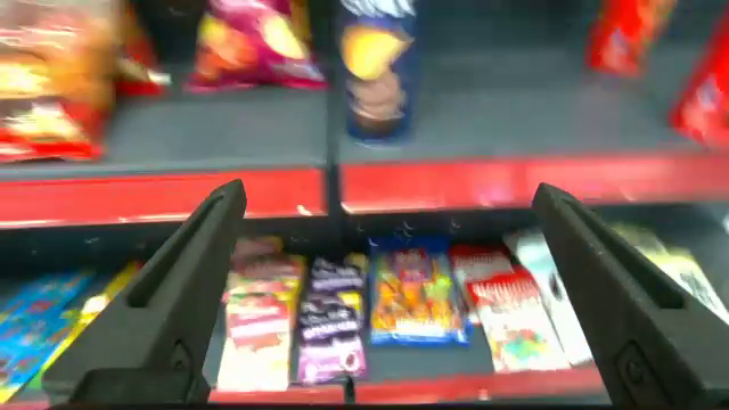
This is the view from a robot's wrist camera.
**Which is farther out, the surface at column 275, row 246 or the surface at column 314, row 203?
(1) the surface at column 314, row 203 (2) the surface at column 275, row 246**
(2)

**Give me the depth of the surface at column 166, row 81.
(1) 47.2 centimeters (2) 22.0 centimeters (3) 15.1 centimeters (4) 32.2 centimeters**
(1)

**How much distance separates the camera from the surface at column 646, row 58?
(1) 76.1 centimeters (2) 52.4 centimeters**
(2)

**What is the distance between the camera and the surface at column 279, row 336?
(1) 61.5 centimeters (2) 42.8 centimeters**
(1)

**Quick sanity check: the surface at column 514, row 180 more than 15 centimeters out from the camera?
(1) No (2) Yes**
(2)

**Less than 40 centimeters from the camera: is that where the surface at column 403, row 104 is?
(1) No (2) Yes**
(2)

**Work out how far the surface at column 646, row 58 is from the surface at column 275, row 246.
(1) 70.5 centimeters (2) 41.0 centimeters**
(1)

